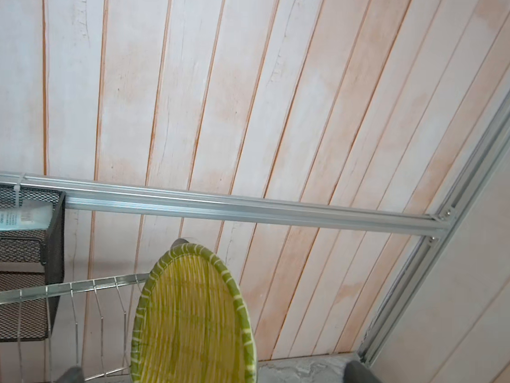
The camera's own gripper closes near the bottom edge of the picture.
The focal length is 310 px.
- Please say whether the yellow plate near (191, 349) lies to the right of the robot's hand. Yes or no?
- No
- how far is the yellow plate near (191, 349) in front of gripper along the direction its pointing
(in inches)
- 5.0 inches
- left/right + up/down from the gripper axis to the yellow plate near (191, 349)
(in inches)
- 0.8 inches left and 5.7 inches down
